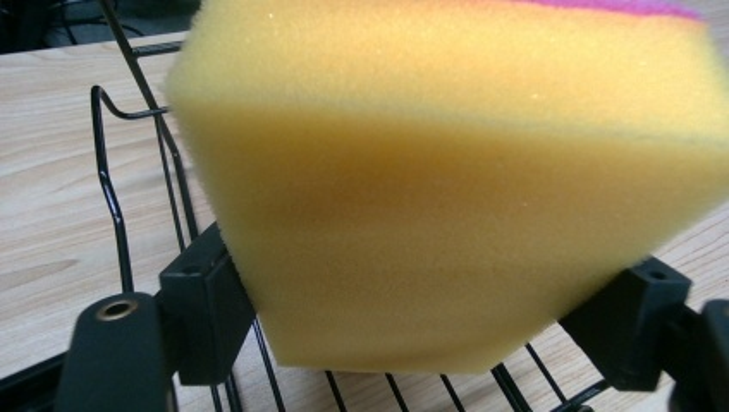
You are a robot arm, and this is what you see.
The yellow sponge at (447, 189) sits 1.7 inches from the camera.
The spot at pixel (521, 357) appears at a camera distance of 6.5 inches.
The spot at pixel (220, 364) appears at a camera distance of 2.8 inches.
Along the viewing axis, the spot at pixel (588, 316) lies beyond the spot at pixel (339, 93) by 1.5 inches.
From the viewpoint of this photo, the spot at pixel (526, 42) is 1.6 inches away.
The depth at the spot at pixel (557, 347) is 6.7 inches.
